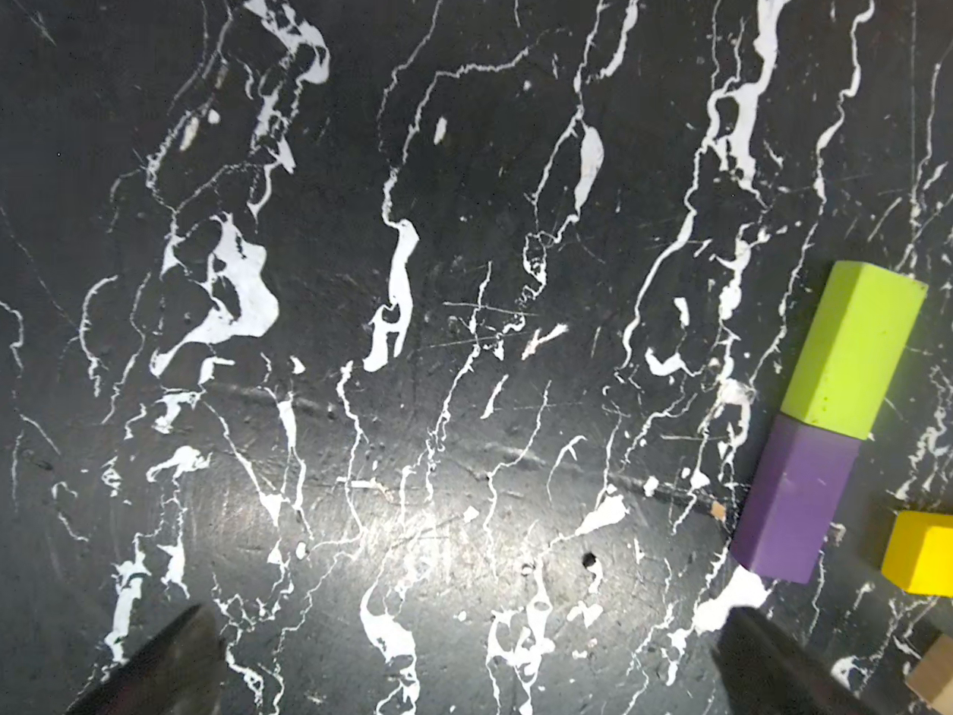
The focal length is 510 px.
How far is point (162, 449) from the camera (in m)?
0.185
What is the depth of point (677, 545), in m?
0.217
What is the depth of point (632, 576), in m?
0.217
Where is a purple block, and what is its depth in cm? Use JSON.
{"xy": [794, 501], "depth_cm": 20.3}
